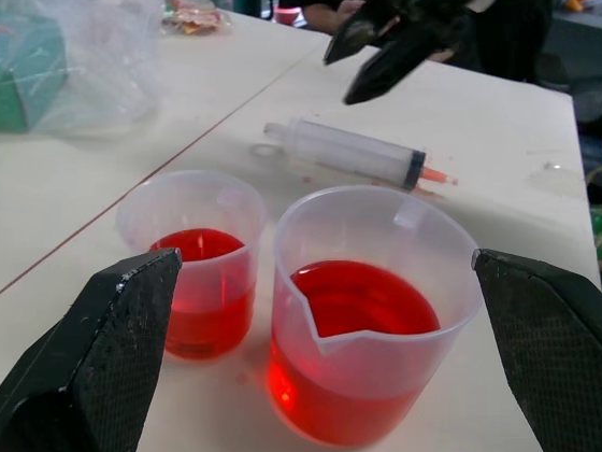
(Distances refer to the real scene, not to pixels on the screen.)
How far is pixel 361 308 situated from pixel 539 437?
0.163 metres

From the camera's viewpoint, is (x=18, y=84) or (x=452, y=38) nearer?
(x=452, y=38)

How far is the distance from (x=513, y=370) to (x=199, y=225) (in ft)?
0.655

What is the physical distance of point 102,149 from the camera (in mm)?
392

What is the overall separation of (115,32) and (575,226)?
0.504 meters

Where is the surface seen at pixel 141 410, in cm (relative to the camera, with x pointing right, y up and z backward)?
(-2.9, -3.3, -7.5)

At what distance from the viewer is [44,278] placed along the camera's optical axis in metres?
0.273

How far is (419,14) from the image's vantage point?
0.956 feet

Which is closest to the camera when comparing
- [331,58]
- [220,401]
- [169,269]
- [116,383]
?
[116,383]

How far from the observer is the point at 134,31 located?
0.463 metres

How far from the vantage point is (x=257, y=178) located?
386mm

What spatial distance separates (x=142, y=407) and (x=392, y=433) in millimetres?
189

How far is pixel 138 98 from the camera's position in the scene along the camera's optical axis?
455mm

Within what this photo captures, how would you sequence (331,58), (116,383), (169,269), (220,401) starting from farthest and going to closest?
(331,58), (220,401), (169,269), (116,383)

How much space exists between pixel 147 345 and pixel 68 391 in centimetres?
2.4

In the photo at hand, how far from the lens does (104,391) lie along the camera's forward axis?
0.205 ft

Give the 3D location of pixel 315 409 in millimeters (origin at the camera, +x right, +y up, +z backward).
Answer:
(7, -87, -201)

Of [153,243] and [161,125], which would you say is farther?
[161,125]

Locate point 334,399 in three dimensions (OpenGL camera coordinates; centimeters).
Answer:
(1.5, -7.8, -19.1)

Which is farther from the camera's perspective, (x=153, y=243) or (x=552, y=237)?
(x=552, y=237)

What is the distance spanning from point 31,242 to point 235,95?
29.2 centimetres

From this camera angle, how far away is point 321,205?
21.9cm

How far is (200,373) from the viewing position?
24.0cm
